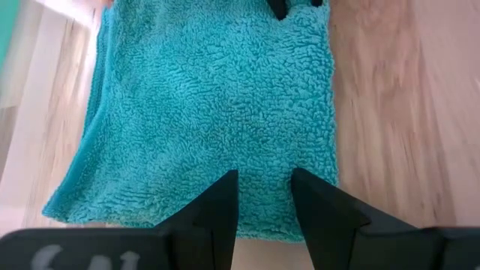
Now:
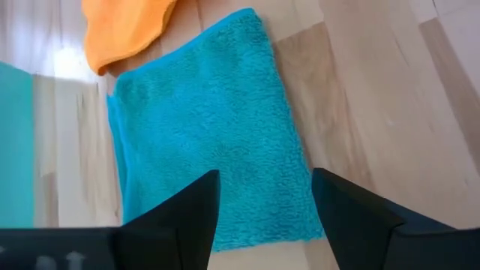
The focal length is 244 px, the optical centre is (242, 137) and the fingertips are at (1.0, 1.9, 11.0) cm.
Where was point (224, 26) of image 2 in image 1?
out of view
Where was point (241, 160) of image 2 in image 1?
[246, 121]
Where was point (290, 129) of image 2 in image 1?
[326, 95]
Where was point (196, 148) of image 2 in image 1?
[191, 93]
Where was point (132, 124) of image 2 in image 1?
[124, 50]
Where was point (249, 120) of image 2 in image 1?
[272, 70]
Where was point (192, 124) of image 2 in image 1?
[196, 64]
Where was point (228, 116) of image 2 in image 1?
[244, 60]
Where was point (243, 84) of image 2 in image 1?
[279, 29]
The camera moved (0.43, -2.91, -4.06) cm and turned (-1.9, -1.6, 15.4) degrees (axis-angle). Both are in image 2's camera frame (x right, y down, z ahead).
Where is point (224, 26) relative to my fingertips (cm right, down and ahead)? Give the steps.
Same point in image 1: out of view, so can't triangulate
Depth by eye ≈ 17.0 cm
Right of the camera = (x - centre x) · depth / focal length = (224 - 242) · 17.0 / 244 = -1.3 cm
Down from the camera = (y - centre y) · depth / focal length = (26 - 137) · 17.0 / 244 = -7.7 cm
From the fingertips = (right, down, depth) - fingertips = (-1.3, -7.7, 17.0) - (1.0, 1.9, 11.0) = (-2.3, -9.6, 6.0) cm
Between the fingers? no
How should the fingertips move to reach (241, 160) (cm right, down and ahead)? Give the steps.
Same point in image 1: (246, 121)
Lens distortion: small
Corrected for the turn = (246, 121) rotated by (1.9, 1.6, -15.4) degrees = (247, 112)
Disparity in y = 112 - 160 = -48 px
Pixels from centre = 112 - 137 = -25 px
Depth = (focal length · move down - pixels from centre · move ahead) / disparity = (244 · (-2.91) - (-25) · (-4.06)) / (-48) = (-710.04 - 101.5) / (-48) = -811.54 / (-48) = 16.9 cm
Right of the camera = (x - centre x) · depth / focal length = (241 - 242) · 16.9 / 244 = -0.1 cm
Down from the camera = (y - centre y) · depth / focal length = (160 - 137) · 16.9 / 244 = 1.6 cm
From the fingertips = (right, down, depth) - fingertips = (-0.1, 1.6, 16.9) - (1.0, 1.9, 11.0) = (-1.1, -0.3, 5.9) cm
Between the fingers? no
